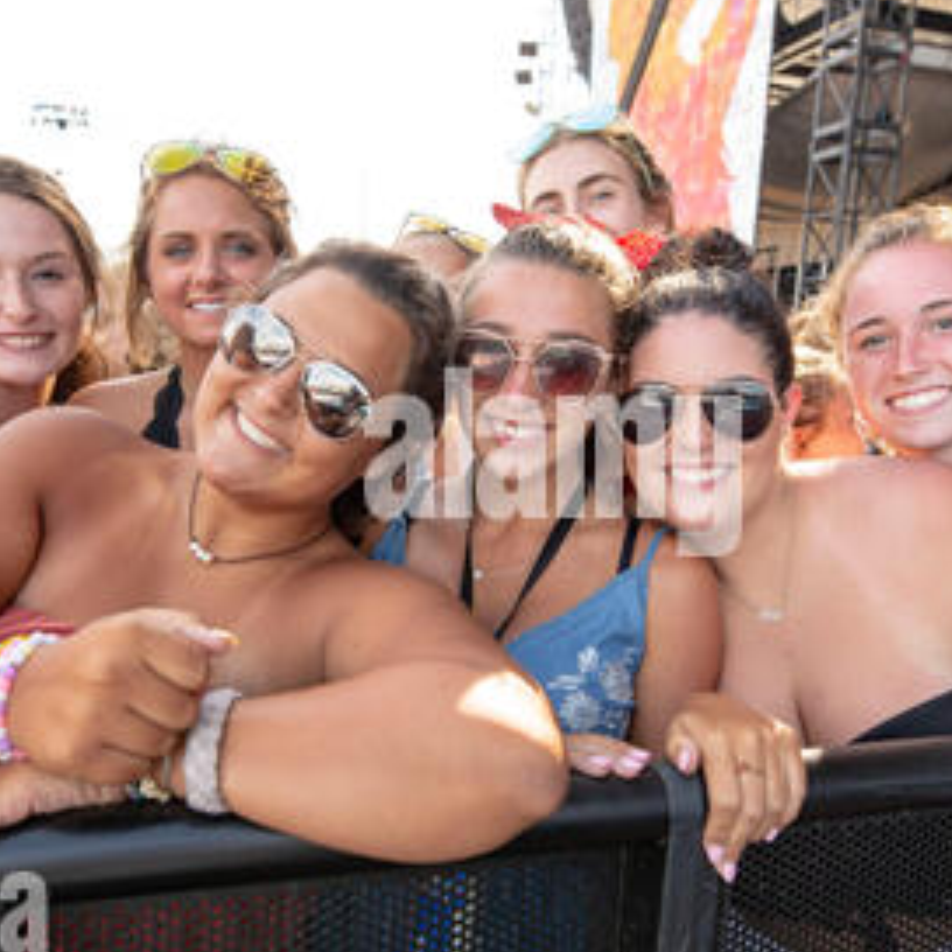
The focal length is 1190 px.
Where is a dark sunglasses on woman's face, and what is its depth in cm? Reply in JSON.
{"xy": [715, 404], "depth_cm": 104.1}
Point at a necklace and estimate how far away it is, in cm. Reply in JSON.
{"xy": [243, 558], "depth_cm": 98.3}
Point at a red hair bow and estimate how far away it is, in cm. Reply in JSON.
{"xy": [628, 243], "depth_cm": 131.5}
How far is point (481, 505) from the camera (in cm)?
116.0
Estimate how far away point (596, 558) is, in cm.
107.5
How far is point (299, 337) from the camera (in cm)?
94.1
